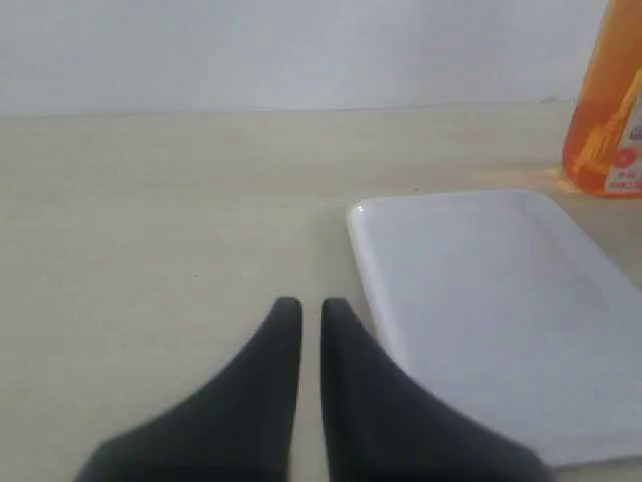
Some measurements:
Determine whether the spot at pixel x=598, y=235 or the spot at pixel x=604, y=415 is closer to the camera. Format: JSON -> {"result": "spot at pixel x=604, y=415"}
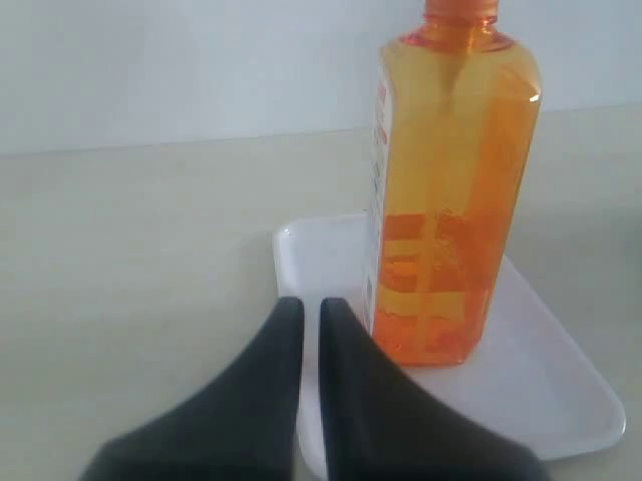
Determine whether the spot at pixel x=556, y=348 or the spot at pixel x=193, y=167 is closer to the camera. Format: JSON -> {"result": "spot at pixel x=556, y=348"}
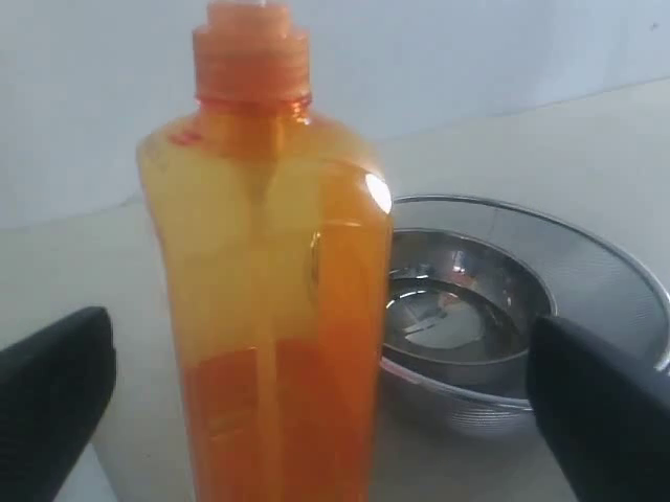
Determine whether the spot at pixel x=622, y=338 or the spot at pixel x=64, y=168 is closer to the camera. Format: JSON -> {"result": "spot at pixel x=622, y=338"}
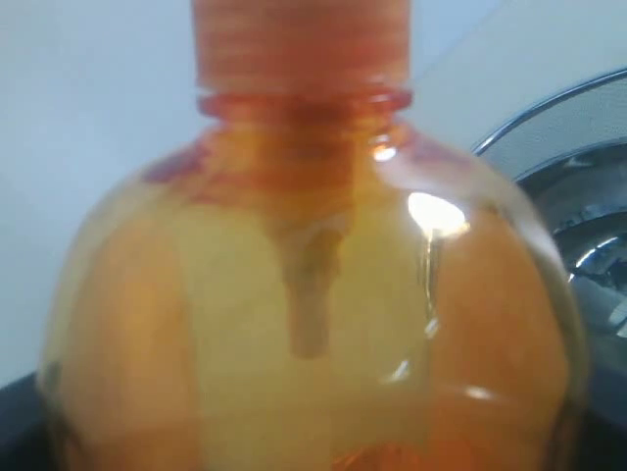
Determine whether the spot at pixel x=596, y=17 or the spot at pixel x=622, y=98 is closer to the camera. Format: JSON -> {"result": "spot at pixel x=622, y=98"}
